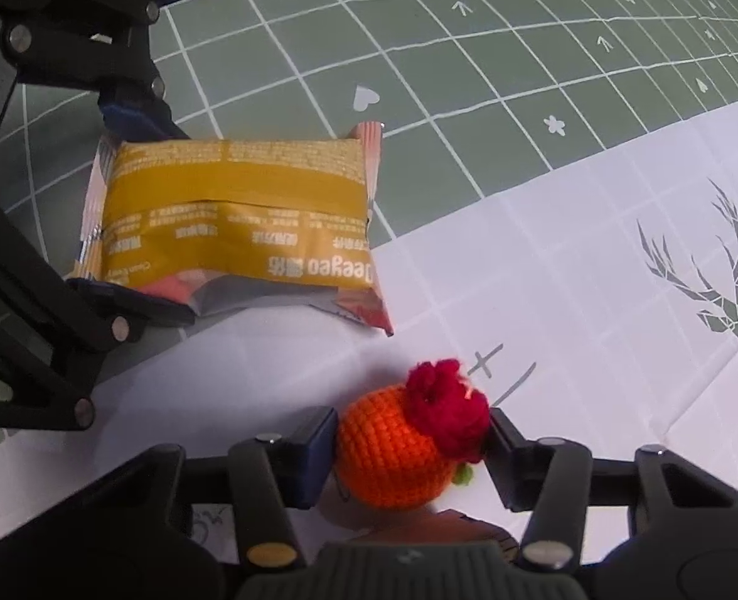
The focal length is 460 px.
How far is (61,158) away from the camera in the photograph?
184 millimetres

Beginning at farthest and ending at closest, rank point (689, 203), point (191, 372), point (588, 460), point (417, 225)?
point (689, 203) > point (417, 225) > point (191, 372) > point (588, 460)

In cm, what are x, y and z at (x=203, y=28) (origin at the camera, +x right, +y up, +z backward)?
(-9.5, 14.9, -21.8)

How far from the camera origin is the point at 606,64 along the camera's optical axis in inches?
10.19

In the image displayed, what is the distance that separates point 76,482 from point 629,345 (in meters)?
0.249

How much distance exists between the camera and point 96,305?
0.367 ft

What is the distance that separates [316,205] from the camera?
0.152 meters

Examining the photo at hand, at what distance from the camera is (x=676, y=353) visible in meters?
0.202

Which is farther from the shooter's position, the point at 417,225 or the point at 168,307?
the point at 417,225

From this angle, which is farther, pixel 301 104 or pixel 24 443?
pixel 301 104

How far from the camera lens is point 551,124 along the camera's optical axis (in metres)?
0.231

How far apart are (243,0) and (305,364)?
212 mm

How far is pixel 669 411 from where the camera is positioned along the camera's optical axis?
19.2 cm

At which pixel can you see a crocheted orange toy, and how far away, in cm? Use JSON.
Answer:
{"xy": [391, 461], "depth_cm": 12.0}

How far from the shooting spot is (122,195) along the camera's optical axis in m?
0.137

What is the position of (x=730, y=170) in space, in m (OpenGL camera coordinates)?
(0.255, 0.095, -0.254)

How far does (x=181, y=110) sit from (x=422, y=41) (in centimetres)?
13.5

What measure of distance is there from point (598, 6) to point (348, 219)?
0.299 m
